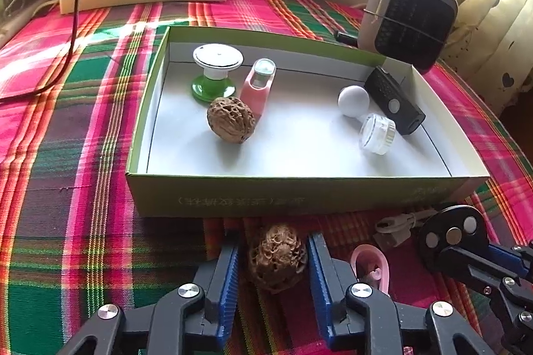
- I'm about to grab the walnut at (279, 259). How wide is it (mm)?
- 25 millimetres
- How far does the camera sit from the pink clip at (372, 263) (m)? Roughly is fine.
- 0.12 metres
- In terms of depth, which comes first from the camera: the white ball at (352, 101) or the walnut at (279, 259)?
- the walnut
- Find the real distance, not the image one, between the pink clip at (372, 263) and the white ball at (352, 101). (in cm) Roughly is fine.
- 13 centimetres
